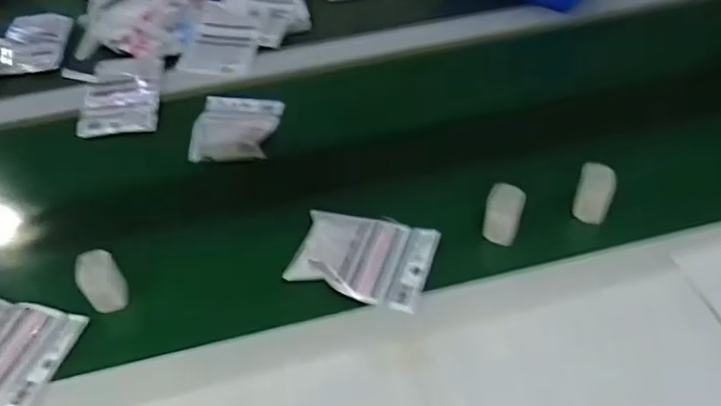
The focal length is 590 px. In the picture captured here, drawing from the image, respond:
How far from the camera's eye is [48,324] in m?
0.553

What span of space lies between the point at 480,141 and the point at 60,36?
0.641 metres

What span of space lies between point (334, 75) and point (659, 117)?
1.756 ft

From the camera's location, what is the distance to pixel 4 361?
530 millimetres

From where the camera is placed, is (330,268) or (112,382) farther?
(330,268)

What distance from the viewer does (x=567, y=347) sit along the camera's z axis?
1.585 feet

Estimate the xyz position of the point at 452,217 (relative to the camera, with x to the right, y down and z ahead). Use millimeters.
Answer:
(133, 21, 844)

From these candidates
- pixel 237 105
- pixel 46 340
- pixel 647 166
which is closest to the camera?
pixel 46 340

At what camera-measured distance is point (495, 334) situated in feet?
1.643

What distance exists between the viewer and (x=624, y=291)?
49.3 cm

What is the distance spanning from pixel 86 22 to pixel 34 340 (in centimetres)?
53.2

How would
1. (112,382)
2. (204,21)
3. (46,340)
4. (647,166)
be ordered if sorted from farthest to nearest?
(647,166) → (204,21) → (46,340) → (112,382)

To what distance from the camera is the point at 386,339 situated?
512 mm

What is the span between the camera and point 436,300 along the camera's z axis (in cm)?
53.4

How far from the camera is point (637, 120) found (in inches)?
38.66

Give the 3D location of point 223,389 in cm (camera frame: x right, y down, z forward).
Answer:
(-11.2, 15.2, 47.7)

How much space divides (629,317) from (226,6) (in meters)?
0.709

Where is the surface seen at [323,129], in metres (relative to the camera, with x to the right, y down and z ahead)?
(-0.055, -0.110, 0.880)

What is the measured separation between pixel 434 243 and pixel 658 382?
0.750 ft

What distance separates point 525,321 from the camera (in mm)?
496

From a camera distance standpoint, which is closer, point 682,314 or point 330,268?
point 682,314

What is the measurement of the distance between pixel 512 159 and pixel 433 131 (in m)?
0.123
